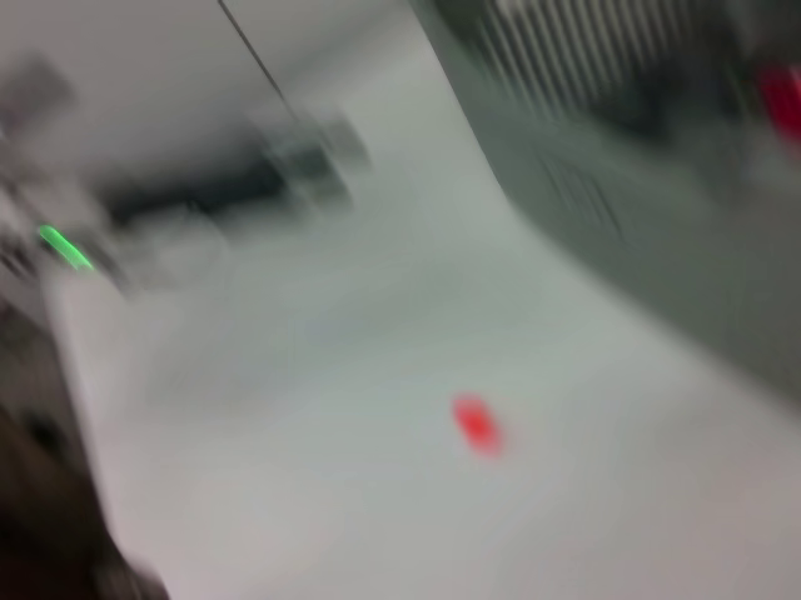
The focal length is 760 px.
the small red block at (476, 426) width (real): 1.8 centimeters
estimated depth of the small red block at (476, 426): 40.6 centimeters
